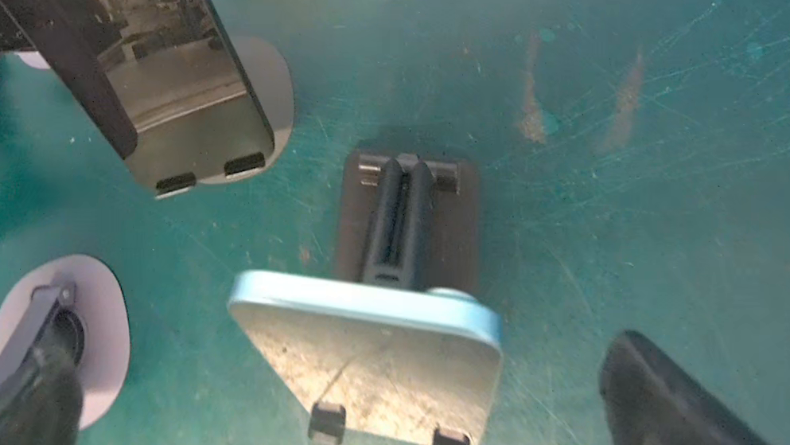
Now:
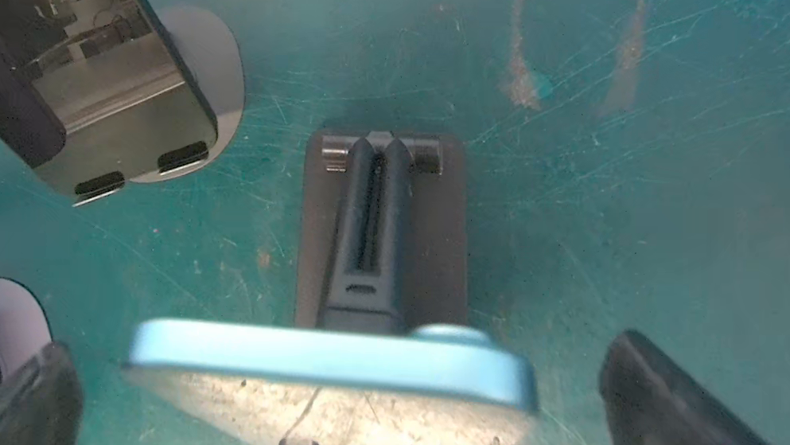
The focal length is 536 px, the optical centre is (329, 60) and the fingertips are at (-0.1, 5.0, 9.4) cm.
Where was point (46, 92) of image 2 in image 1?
[119, 93]
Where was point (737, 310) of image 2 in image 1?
[709, 328]
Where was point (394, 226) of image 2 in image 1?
[416, 233]
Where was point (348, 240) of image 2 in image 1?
[378, 240]
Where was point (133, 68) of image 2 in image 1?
[190, 75]
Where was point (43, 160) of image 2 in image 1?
[127, 155]
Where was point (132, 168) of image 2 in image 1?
[203, 170]
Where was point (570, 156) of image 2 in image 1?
[571, 185]
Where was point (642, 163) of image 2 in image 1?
[633, 196]
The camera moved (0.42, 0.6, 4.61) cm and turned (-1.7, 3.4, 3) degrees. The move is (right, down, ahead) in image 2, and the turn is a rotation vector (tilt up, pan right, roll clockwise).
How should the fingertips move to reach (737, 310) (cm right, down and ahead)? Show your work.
In image 1: (709, 328)
Lens distortion: small
Corrected for the turn = (709, 328) rotated by (1.7, -3.4, -3) degrees = (671, 280)
Parallax in x = 671 - 737 = -66 px
Pixels from centre = 671 - 329 = 342 px
Depth = (focal length * move right - pixels from centre * move ahead) / parallax = (536 * 0.42 - 342 * 4.61) / (-66) = (225.12 - 1576.62) / (-66) = -1351.5 / (-66) = 20.5 cm
Right of the camera ~ 15.6 cm
Down from the camera ~ 9.0 cm
From the fingertips = (right, down, depth) - fingertips = (15.6, 9.0, 20.5) - (-0.1, 5.0, 9.4) = (15.7, 4.0, 11.1) cm
Between the fingers? no
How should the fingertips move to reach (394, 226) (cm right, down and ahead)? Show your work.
In image 1: (416, 233)
Lens distortion: small, but non-square pixels can throw off triangulation
Estimated depth ~ 18.1 cm
Right of the camera ~ 2.2 cm
Down from the camera ~ 5.2 cm
From the fingertips = (right, down, depth) - fingertips = (2.2, 5.2, 18.1) - (-0.1, 5.0, 9.4) = (2.3, 0.2, 8.7) cm
Between the fingers? no
